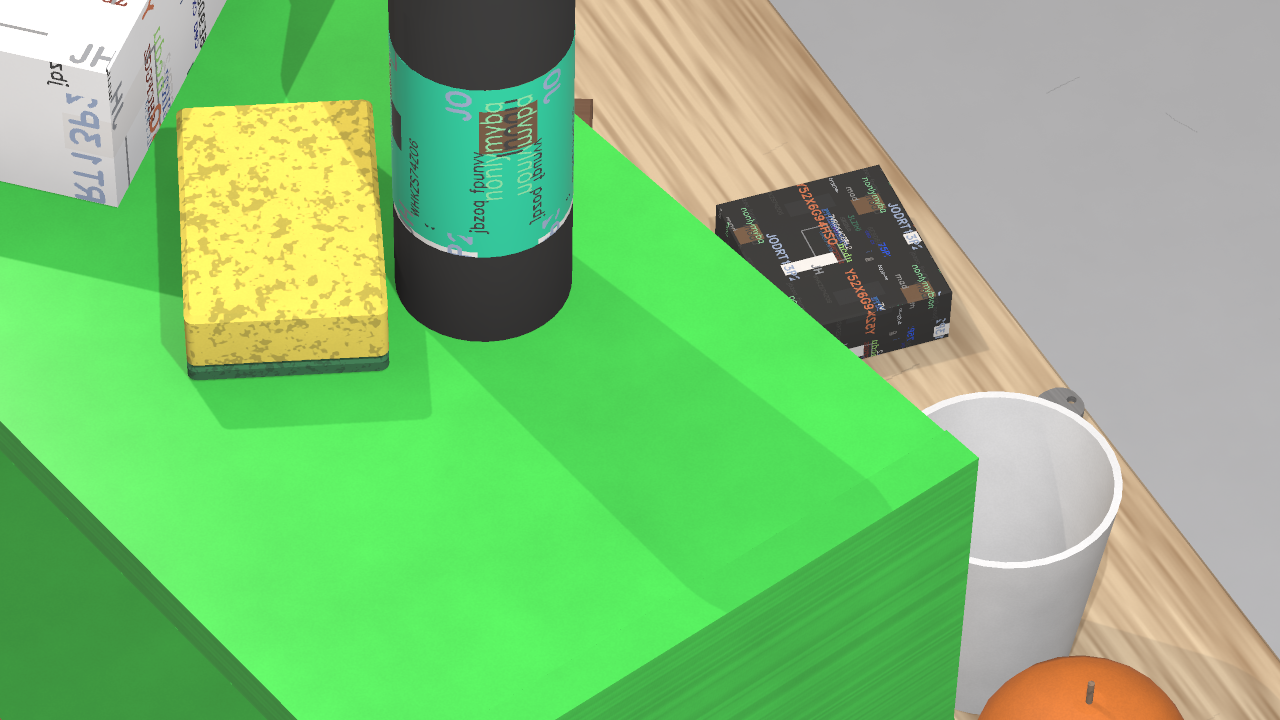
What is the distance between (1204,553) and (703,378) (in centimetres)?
135.8

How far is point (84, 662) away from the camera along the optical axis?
190.9 centimetres

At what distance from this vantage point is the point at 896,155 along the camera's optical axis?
3.24 metres

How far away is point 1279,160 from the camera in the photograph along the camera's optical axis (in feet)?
10.63

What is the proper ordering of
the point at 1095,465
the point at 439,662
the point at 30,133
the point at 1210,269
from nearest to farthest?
the point at 439,662 → the point at 30,133 → the point at 1095,465 → the point at 1210,269

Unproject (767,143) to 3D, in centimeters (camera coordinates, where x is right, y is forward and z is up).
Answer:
(5.3, 213.4, 9.1)

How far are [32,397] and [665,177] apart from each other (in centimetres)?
49.5

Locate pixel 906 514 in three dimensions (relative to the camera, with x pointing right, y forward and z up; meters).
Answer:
(0.087, 1.658, -0.050)

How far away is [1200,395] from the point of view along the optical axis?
309.8 cm

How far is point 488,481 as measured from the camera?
1.66 m

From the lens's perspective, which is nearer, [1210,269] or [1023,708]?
[1023,708]

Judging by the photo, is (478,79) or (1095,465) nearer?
(478,79)

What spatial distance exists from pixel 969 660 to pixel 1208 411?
1.22 metres

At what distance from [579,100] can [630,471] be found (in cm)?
46.9

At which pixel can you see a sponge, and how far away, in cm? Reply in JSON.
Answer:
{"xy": [281, 240], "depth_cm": 169.1}

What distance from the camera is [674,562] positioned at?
1635mm

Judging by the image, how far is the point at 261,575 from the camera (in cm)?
162.8

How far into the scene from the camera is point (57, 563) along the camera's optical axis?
1943 millimetres
